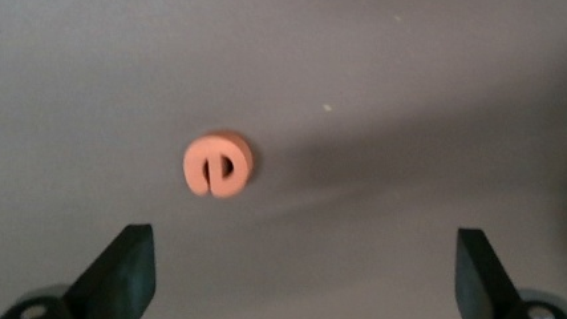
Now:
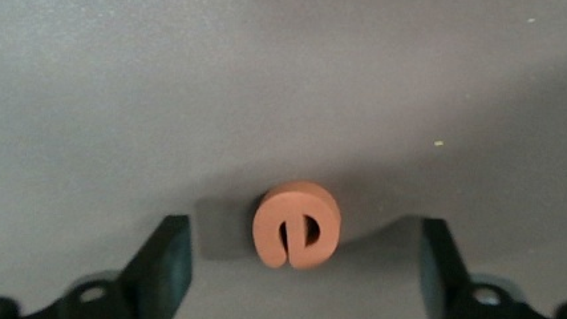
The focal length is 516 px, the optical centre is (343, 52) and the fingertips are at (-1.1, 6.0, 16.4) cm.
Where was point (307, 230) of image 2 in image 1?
[224, 167]
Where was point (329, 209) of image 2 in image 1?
[242, 152]
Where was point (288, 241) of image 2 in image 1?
[210, 175]
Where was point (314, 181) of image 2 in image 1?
[233, 130]
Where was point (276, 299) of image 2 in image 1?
[202, 220]
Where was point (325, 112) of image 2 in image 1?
[254, 82]
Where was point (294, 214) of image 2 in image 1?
[214, 155]
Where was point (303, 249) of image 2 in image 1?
[221, 181]
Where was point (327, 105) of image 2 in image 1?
[257, 77]
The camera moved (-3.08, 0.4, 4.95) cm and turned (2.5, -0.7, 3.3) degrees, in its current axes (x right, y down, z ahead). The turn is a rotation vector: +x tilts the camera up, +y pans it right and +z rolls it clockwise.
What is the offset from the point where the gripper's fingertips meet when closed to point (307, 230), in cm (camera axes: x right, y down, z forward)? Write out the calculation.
Same point in image 1: (224, 167)
Lens distortion: small
Corrected for the turn = (224, 167) rotated by (-2.5, 0.7, -3.3) degrees = (237, 197)
Shift in x = 237 - 307 = -70 px
Pixels from centre = 237 - 343 = -106 px
Depth = (focal length · move right - pixels from centre · move ahead) / shift = (516 · (-3.08) - (-106) · 4.95) / (-70) = (-1589.28 - (-524.7)) / (-70) = -1064.58 / (-70) = 15.2 cm
Right of the camera = (x - centre x) · depth / focal length = (307 - 343) · 15.2 / 516 = -1.1 cm
Down from the camera = (y - centre y) · depth / focal length = (230 - 52) · 15.2 / 516 = 5.2 cm
From the fingertips = (right, down, depth) - fingertips = (-1.1, 5.2, 15.2) - (-1.1, 6.0, 16.4) = (0.0, -0.8, -1.2) cm
Between the fingers? yes
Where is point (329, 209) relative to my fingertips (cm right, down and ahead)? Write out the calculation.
Same point in image 1: (242, 152)
Lens distortion: small
Corrected for the turn = (242, 152) rotated by (-2.5, 0.7, -3.3) degrees = (254, 181)
Shift in x = 254 - 329 = -75 px
Pixels from centre = 254 - 343 = -89 px
Depth = (focal length · move right - pixels from centre · move ahead) / shift = (516 · (-3.08) - (-89) · 4.95) / (-75) = (-1589.28 - (-440.55)) / (-75) = -1148.73 / (-75) = 15.3 cm
Right of the camera = (x - centre x) · depth / focal length = (329 - 343) · 15.3 / 516 = -0.4 cm
Down from the camera = (y - centre y) · depth / focal length = (209 - 52) · 15.3 / 516 = 4.7 cm
From the fingertips = (right, down, depth) - fingertips = (-0.4, 4.7, 15.3) - (-1.1, 6.0, 16.4) = (0.7, -1.3, -1.1) cm
Between the fingers? maybe
